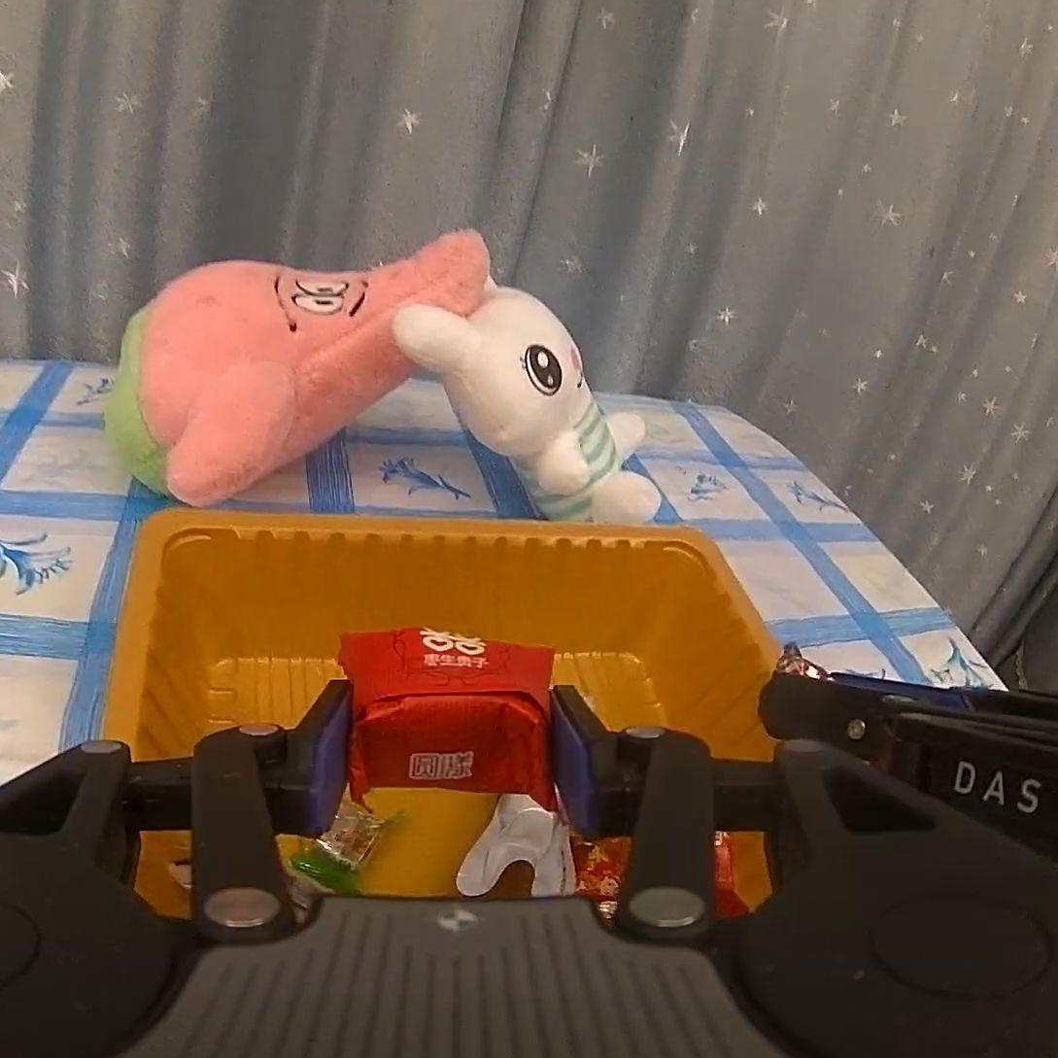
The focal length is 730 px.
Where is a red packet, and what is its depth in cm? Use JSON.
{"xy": [446, 706], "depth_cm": 13.1}
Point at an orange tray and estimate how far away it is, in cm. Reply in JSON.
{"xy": [242, 590], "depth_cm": 30.1}
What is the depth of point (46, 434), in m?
0.443
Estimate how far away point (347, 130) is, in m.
0.539
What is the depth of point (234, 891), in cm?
6.2
